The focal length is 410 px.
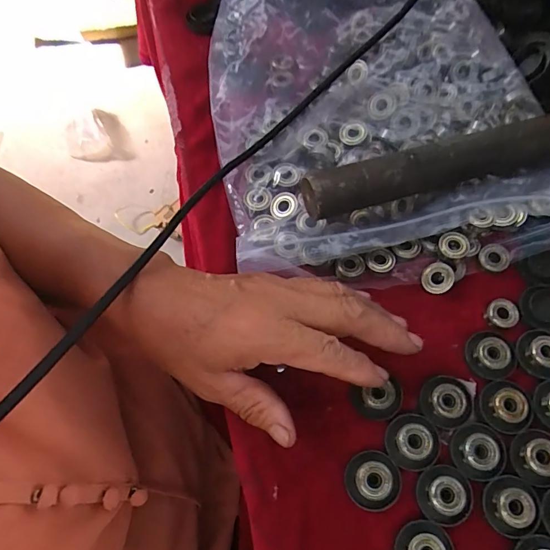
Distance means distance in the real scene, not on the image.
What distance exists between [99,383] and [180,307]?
98 mm

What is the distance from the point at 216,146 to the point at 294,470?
0.24 meters

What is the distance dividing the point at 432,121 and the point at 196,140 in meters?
0.18

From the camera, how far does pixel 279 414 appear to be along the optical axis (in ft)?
0.70

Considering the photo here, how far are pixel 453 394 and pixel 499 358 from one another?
4.0cm

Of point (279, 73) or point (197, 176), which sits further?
point (279, 73)

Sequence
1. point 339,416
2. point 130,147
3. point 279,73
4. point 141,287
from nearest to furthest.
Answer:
point 141,287, point 339,416, point 279,73, point 130,147

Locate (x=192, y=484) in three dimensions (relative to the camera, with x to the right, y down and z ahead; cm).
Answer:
(-6.4, 16.4, 30.1)

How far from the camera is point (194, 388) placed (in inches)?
8.53

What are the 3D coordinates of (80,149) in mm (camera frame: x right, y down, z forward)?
(-581, -366, 1283)

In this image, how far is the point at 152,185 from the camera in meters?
1.26

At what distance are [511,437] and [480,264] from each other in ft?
0.40

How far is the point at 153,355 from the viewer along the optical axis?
8.54 inches

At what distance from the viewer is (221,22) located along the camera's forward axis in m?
0.36

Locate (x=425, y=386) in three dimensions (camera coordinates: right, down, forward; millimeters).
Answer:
(98, 74, 256)

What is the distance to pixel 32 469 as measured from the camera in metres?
0.18

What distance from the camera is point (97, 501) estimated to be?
210 mm

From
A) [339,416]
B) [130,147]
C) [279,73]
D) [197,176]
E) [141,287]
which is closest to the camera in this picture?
[141,287]

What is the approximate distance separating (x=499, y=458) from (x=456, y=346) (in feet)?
0.24

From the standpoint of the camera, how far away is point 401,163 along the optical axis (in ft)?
0.84

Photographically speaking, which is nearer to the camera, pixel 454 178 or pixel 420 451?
pixel 420 451

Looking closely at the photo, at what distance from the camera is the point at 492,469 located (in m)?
0.23

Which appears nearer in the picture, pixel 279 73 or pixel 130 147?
pixel 279 73
